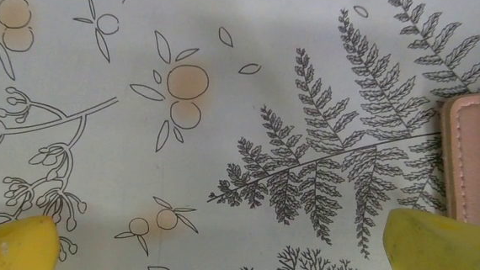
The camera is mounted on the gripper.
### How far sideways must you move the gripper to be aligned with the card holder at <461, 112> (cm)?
7.3 centimetres right.

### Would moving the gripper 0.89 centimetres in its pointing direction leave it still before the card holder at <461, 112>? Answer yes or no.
Yes.

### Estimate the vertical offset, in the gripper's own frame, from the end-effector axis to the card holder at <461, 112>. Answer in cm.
2.8 centimetres up.

